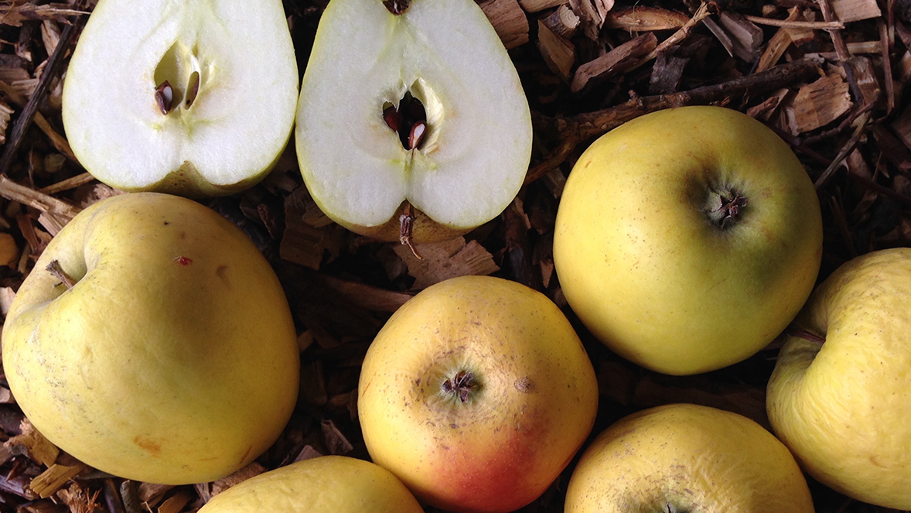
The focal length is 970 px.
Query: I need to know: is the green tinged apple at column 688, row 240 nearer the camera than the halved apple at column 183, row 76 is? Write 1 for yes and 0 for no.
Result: 1
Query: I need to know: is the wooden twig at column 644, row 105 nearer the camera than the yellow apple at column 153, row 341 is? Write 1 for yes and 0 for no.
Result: 0
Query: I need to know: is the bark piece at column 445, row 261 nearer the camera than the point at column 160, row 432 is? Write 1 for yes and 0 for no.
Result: 0
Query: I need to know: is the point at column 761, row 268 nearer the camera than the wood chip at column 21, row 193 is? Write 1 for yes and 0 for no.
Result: 1
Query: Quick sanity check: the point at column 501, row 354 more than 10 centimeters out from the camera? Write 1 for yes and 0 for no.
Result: 1
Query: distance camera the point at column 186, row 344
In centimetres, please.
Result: 22.9 centimeters from the camera.
